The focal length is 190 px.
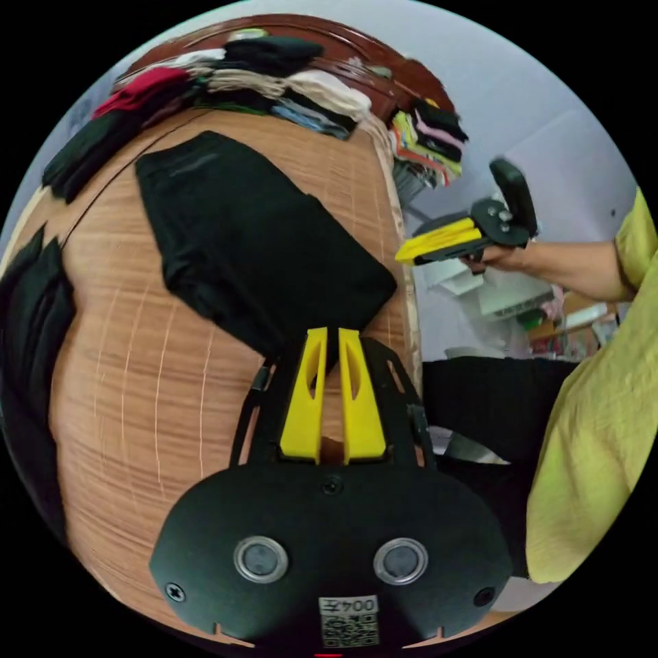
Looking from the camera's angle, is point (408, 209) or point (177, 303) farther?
point (408, 209)

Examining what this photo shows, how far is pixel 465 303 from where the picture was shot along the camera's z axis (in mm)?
1559

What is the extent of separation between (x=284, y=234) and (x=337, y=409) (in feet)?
0.90

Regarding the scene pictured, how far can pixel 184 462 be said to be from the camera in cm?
16.4

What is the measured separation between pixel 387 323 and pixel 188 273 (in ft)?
1.02

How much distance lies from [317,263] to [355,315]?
0.10 meters

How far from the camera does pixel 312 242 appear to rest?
0.960 feet

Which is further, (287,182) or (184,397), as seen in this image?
(287,182)

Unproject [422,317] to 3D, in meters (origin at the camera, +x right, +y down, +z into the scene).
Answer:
(0.655, -0.120, 1.280)

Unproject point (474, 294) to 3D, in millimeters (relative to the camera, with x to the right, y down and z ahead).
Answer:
(1515, -422, 1672)

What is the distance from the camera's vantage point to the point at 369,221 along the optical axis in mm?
386

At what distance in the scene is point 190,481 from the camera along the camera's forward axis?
15.9 cm

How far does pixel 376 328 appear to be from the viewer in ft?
1.03

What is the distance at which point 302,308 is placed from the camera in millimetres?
257

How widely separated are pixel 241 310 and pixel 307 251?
0.449 feet

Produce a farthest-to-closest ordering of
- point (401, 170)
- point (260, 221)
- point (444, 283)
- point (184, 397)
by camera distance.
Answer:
point (444, 283), point (401, 170), point (260, 221), point (184, 397)

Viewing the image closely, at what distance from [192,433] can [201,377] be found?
7.2cm

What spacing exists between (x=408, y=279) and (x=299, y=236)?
23.9 centimetres

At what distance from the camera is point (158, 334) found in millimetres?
192

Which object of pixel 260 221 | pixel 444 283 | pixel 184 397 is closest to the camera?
pixel 184 397

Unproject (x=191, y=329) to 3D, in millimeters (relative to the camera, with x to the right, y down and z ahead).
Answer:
(-180, -7, 212)

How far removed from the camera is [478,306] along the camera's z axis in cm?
166.6
